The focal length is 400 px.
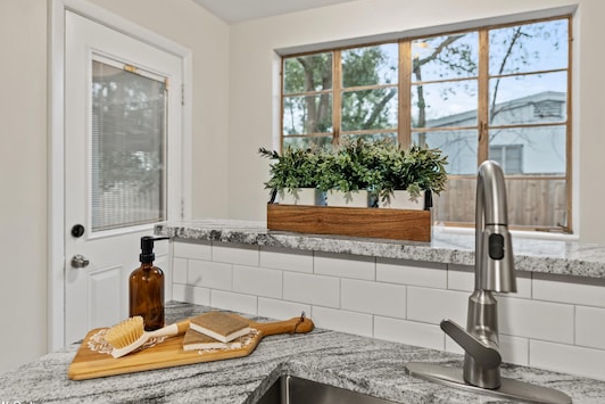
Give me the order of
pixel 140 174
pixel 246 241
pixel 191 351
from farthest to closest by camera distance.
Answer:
pixel 140 174 → pixel 246 241 → pixel 191 351

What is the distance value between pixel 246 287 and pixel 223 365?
0.31 m

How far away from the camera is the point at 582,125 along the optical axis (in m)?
2.37

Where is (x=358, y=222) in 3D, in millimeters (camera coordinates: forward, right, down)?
(950, 131, 47)

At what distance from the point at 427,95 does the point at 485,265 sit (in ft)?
7.97

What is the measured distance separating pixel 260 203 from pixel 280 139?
54cm

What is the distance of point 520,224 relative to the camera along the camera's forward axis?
2.65 m

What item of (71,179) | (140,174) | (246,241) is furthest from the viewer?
(140,174)

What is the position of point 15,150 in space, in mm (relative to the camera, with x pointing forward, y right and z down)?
(1625, -1200, -214)

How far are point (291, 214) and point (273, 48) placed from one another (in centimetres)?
242

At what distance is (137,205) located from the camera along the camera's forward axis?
7.59 ft

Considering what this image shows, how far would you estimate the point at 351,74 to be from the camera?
3059 millimetres

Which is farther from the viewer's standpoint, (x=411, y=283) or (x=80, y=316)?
(x=80, y=316)

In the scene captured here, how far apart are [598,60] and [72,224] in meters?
2.96

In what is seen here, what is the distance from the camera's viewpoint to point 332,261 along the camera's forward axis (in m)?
0.97

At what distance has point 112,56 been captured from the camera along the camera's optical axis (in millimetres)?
2083

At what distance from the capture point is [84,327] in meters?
1.95

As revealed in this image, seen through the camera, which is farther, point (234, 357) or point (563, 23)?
point (563, 23)

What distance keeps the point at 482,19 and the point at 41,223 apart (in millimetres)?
2748

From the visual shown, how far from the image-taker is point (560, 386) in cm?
74

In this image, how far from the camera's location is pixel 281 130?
10.6 ft

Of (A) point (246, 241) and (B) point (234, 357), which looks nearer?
(B) point (234, 357)

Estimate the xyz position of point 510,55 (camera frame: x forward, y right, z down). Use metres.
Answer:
(2.63, 1.34, -0.95)
